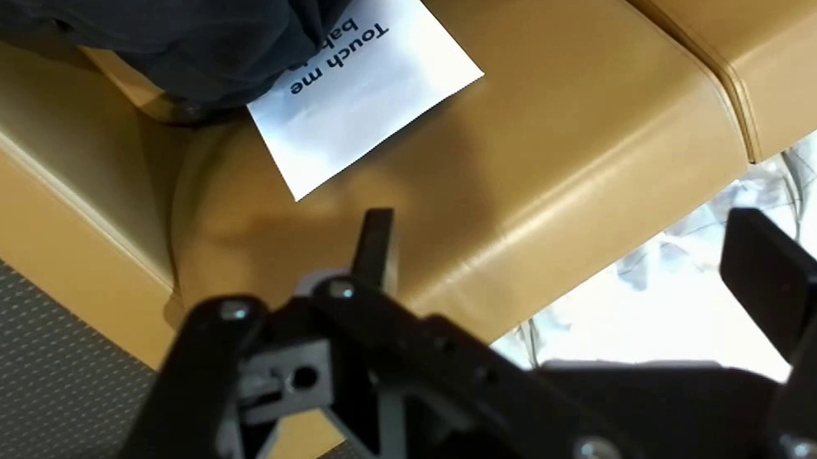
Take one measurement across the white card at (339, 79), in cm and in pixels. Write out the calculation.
Physical span: about 22.6 cm
Edge pixels: (260, 133), (432, 16)
Apparent span = sqrt((432 - 260)^2 + (133 - 16)^2) = 208 px
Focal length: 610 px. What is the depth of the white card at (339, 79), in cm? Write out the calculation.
Distance = focal length * physical span / apparent span = 610 * 22.6 / 208 = 66.3 cm
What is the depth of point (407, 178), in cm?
61.0
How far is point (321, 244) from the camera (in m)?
0.61
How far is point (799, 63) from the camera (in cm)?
58.4
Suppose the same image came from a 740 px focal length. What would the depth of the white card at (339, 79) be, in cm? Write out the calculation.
Distance = focal length * physical span / apparent span = 740 * 22.6 / 208 = 80.4 cm
